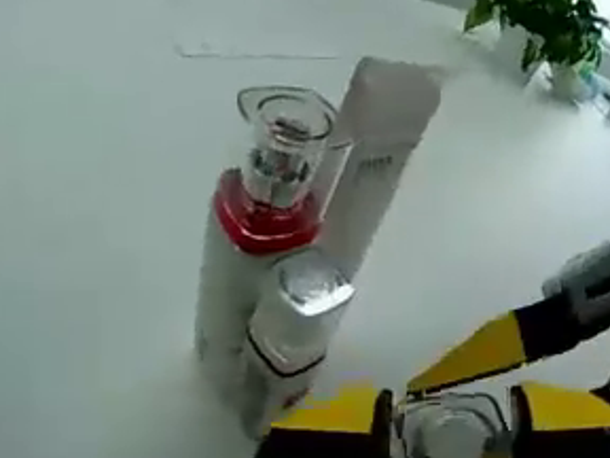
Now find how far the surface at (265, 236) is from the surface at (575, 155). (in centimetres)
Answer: I'd say 77.5cm.
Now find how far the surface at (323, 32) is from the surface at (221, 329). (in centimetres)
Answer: I'd say 68.9cm.
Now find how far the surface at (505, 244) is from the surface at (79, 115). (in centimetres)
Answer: I'd say 45.0cm.
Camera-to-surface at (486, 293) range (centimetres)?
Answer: Depth: 36.7cm.
